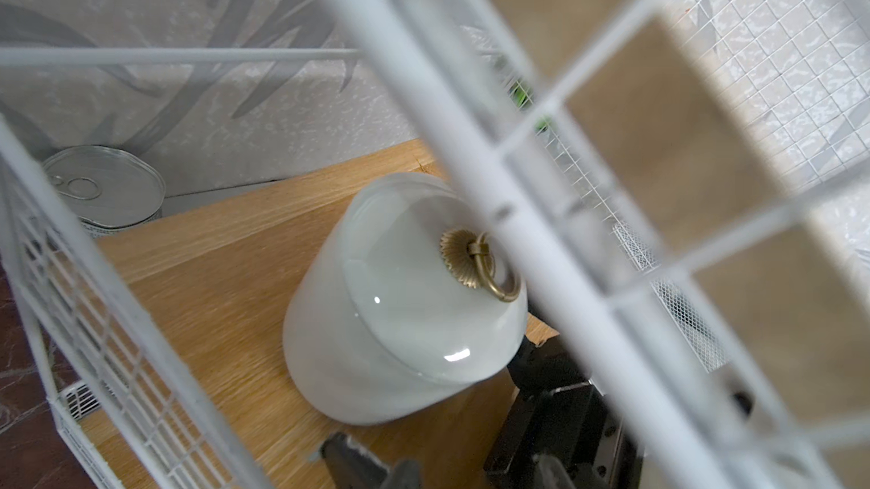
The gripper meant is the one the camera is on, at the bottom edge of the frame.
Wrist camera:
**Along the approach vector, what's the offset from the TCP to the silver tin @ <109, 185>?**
Roughly 9.4 in

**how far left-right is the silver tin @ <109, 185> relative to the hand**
11.7 in to the left

